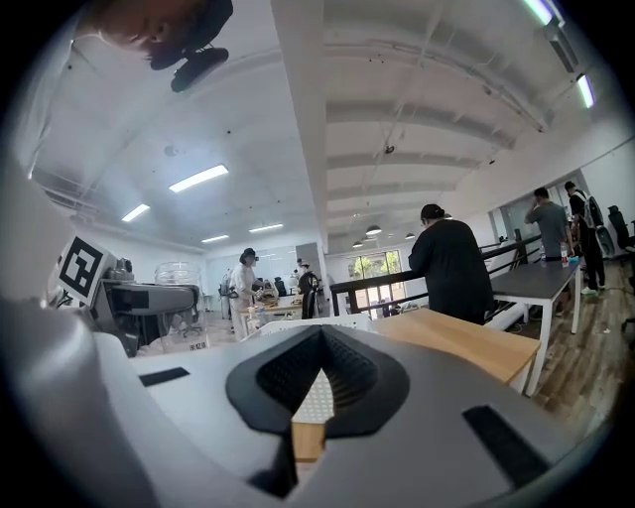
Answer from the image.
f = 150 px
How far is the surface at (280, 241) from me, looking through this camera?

5627 mm.

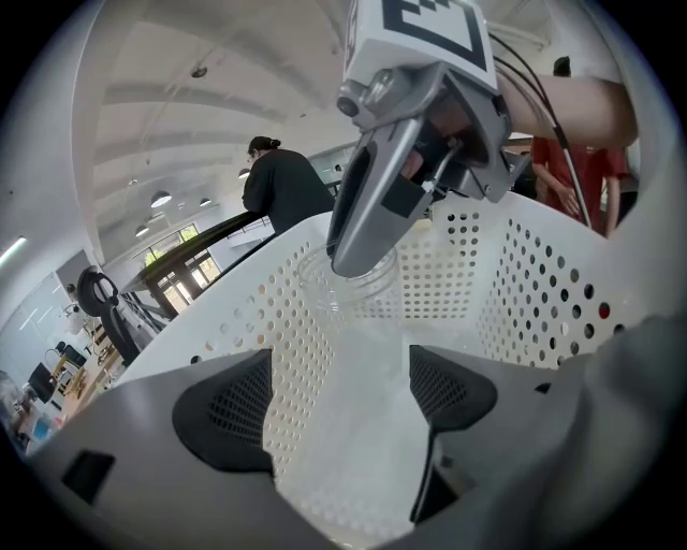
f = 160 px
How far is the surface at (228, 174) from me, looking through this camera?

4888 mm.

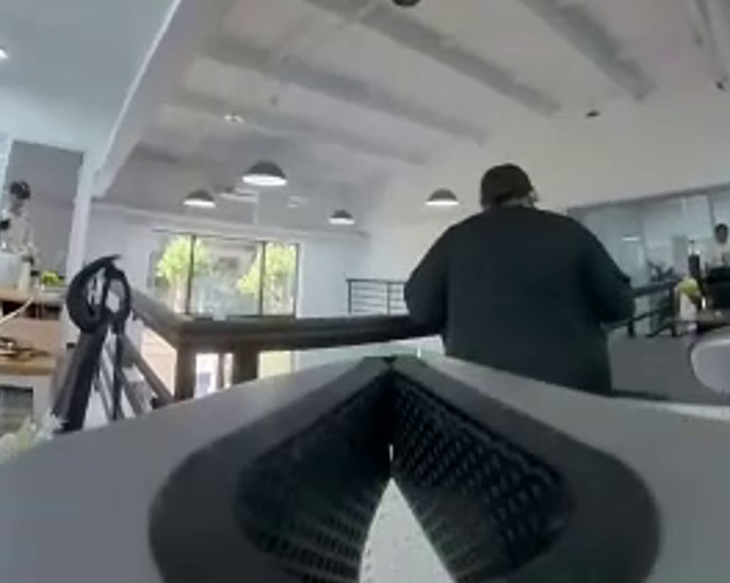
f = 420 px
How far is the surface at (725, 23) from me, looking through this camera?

2639 mm.

